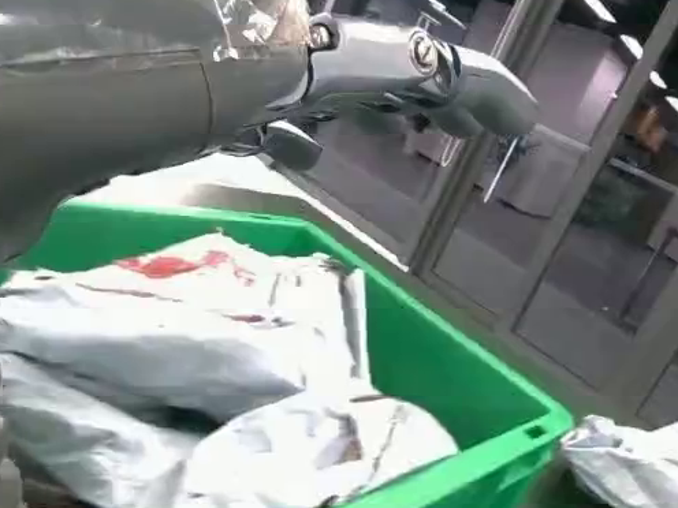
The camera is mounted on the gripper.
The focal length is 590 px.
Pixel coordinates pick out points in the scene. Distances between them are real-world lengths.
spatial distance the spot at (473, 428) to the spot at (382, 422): 166 mm.
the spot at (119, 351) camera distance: 254 mm.
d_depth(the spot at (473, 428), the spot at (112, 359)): 104 mm.
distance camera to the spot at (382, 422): 213 mm.
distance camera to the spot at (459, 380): 367 mm.
